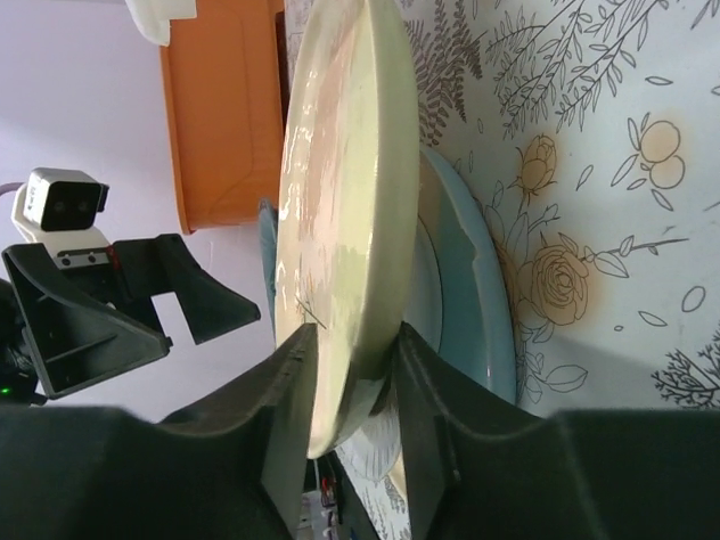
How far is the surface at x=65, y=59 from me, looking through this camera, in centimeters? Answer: 80.3 cm.
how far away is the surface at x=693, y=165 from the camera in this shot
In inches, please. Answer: 3.9 in.
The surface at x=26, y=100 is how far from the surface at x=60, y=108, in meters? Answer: 0.054 m.
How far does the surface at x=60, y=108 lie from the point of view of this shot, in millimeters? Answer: 805 mm.
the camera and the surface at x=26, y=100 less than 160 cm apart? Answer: Yes.
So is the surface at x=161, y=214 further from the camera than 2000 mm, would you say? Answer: No.
